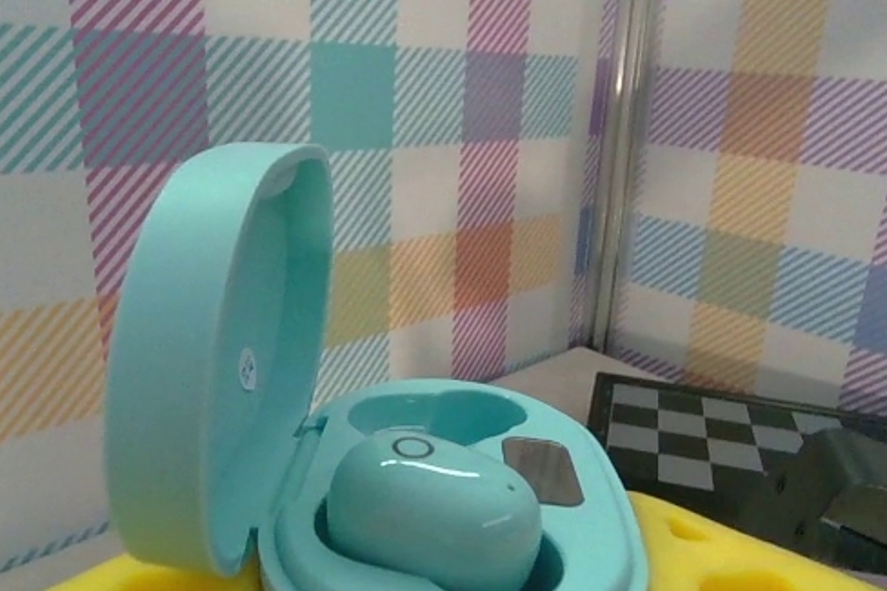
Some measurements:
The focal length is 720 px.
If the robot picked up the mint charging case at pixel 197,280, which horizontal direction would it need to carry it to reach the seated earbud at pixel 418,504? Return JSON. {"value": "right"}
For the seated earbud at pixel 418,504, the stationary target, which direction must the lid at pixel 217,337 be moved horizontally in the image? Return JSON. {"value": "right"}
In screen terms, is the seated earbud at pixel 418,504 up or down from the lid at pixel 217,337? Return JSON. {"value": "down"}
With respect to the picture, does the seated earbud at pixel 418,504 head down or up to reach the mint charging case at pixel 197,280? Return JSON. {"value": "up"}
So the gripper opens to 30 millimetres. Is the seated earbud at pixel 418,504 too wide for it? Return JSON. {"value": false}
